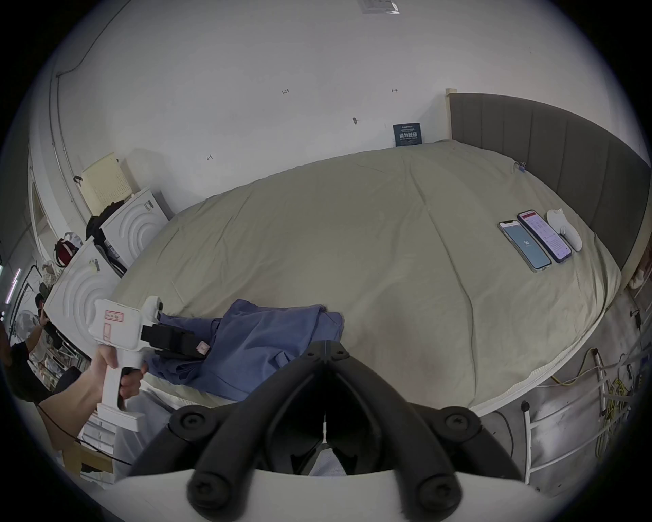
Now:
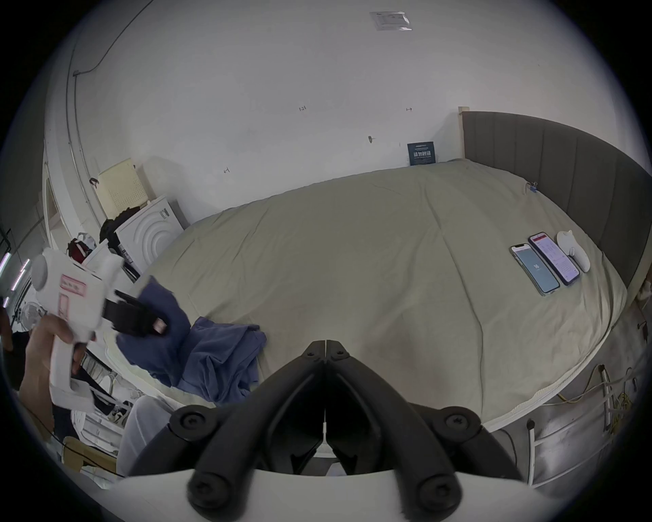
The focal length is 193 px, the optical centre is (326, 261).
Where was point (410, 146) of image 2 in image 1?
[395, 127]
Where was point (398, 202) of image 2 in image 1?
[382, 181]
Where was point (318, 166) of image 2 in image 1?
[302, 149]
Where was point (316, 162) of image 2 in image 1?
[300, 145]
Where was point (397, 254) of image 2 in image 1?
[381, 230]
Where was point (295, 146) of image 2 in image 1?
[279, 129]
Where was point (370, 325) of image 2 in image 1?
[353, 301]
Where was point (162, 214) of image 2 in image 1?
[146, 206]
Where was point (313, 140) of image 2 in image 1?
[296, 123]
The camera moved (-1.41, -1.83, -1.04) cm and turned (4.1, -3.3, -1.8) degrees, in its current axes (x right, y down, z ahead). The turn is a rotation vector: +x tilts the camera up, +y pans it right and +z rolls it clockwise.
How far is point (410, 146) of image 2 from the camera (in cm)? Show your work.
Same point in image 1: (395, 127)
Lens distortion: too large to triangulate
Depth ≈ 96.7 cm
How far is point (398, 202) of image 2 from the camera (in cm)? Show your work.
Same point in image 1: (382, 181)
Lens distortion: too large to triangulate
Depth ≈ 58.1 cm
